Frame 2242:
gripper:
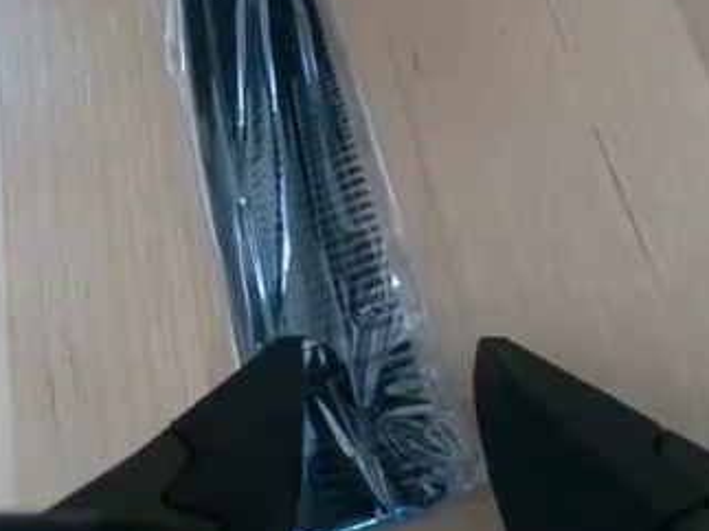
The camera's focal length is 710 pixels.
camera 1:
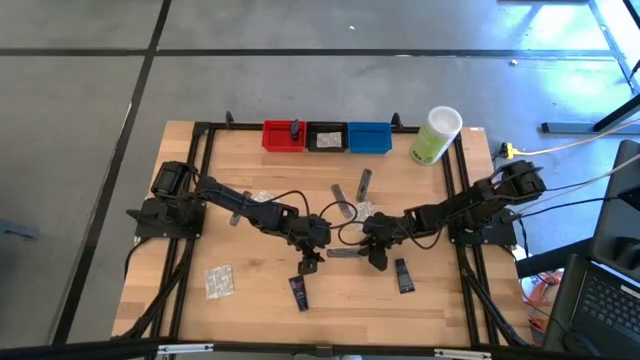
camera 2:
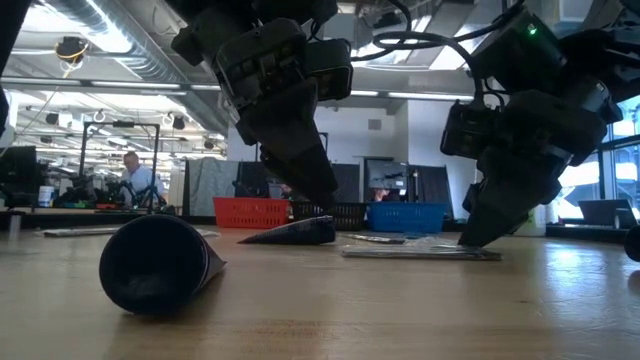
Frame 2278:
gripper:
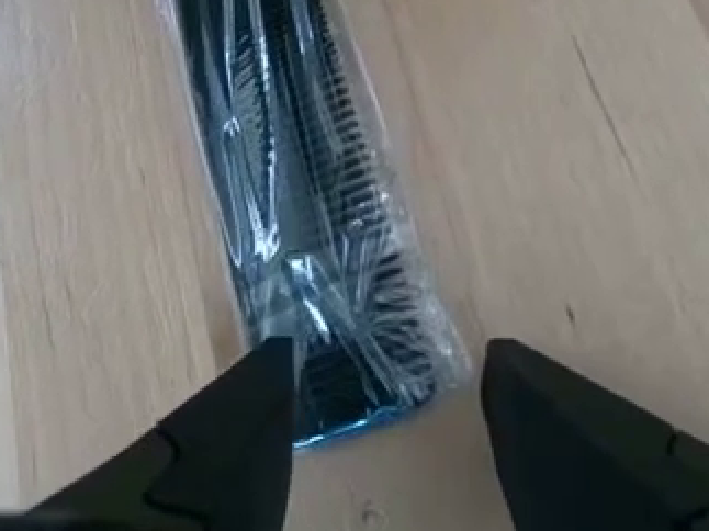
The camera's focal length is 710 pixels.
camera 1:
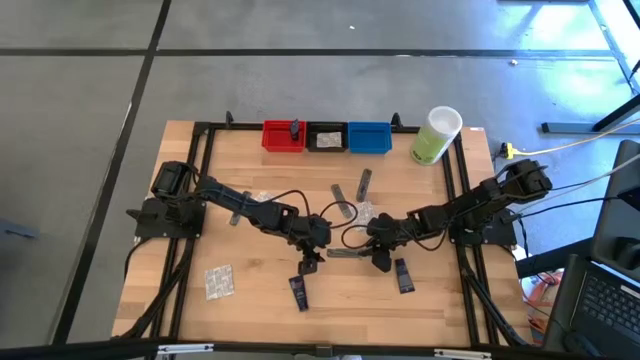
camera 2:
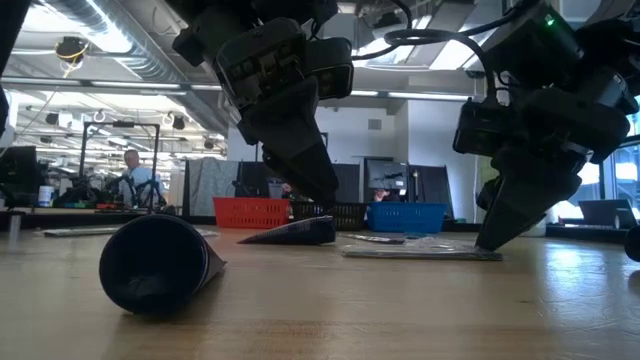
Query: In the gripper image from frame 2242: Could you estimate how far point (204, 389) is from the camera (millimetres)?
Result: 125 mm.
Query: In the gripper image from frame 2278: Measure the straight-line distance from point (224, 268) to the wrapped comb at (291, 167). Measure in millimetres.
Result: Around 22 mm, point to point.
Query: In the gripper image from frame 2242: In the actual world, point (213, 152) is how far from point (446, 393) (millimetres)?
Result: About 61 mm.
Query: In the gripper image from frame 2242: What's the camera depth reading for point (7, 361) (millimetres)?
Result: Depth: 142 mm.
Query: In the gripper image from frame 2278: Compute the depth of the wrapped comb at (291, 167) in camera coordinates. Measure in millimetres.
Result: That's 127 mm.
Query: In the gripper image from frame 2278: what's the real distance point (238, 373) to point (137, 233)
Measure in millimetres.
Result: Approximately 59 mm.
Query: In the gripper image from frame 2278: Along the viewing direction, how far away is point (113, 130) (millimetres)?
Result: Its depth is about 144 mm.
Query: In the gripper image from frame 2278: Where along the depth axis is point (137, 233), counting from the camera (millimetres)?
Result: Roughly 137 mm from the viewpoint.
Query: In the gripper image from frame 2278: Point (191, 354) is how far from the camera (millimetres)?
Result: Estimated at 128 mm.
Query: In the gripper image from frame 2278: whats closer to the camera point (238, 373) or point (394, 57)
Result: point (238, 373)
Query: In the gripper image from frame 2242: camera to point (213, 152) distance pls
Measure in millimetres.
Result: I'd say 132 mm.
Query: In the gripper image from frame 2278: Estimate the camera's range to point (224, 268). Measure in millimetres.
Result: Somewhere near 130 mm.
